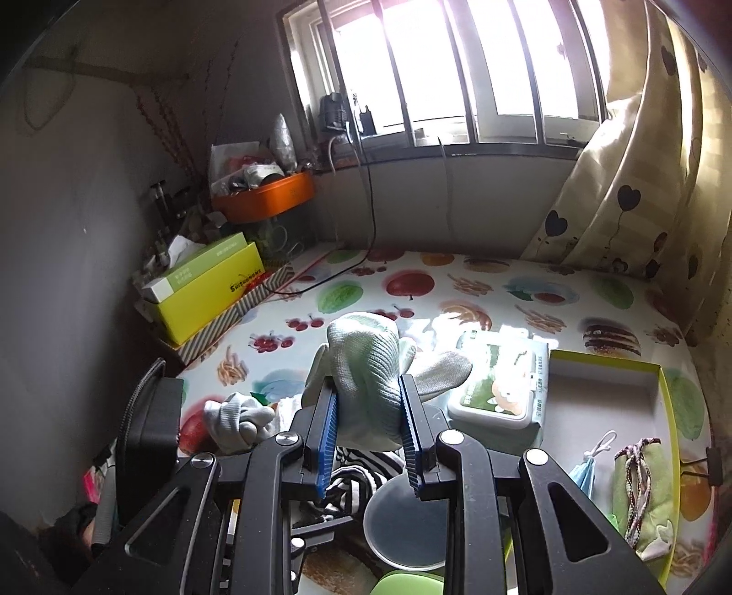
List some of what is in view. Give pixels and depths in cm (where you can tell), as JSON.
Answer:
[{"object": "yellow-rimmed box", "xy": [603, 393]}, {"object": "wipes pack", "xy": [498, 384], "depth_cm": 19.4}, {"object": "green drawstring pouch", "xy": [640, 494]}, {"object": "face mask", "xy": [589, 467]}, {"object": "pale green glove", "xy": [367, 366], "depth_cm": 11.1}]

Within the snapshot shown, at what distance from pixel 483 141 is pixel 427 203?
191mm

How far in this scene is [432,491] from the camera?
0.065 meters

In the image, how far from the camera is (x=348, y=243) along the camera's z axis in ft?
2.375

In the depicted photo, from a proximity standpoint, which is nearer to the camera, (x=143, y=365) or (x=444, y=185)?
(x=444, y=185)

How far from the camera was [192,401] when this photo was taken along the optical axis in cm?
33.5

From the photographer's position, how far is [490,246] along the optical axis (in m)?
0.548

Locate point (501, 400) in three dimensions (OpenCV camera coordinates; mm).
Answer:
(98, 65, 180)

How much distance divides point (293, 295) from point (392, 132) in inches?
16.94

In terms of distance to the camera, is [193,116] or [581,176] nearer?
[581,176]

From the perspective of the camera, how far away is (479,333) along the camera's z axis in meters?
0.263

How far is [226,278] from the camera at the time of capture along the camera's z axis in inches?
21.67

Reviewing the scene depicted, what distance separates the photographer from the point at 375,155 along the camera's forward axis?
0.587 m

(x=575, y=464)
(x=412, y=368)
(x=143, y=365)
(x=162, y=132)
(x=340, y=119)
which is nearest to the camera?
(x=412, y=368)

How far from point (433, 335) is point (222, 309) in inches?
17.47

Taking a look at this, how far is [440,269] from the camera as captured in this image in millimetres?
510

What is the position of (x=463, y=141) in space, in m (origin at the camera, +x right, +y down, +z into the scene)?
(0.202, -0.350, 0.478)

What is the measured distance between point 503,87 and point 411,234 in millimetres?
422
